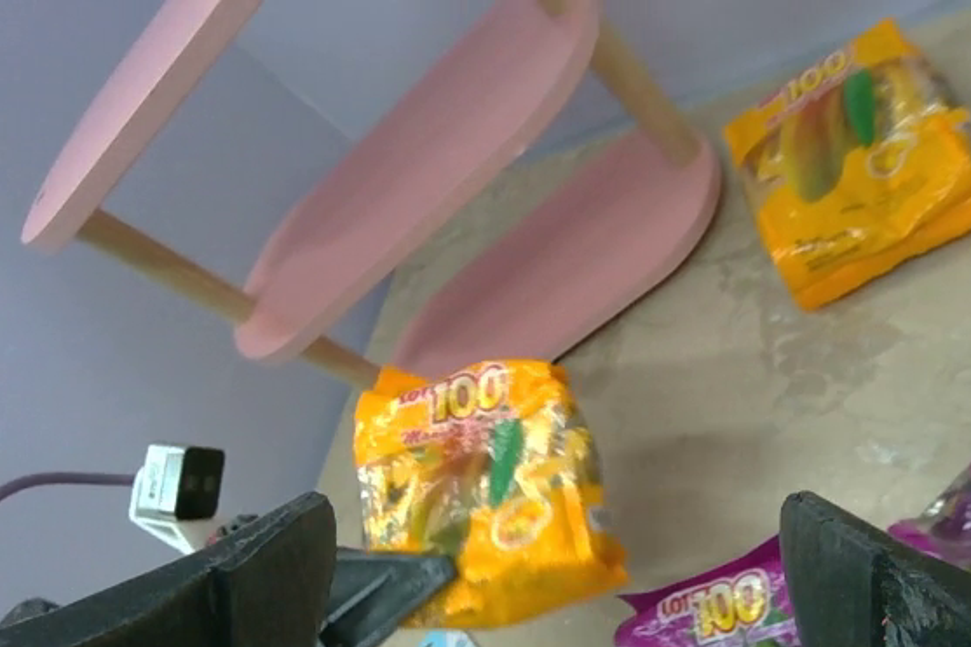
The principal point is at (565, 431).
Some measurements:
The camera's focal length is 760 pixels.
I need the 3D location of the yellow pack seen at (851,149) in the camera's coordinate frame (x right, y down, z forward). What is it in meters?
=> (0.179, -0.176, 0.469)
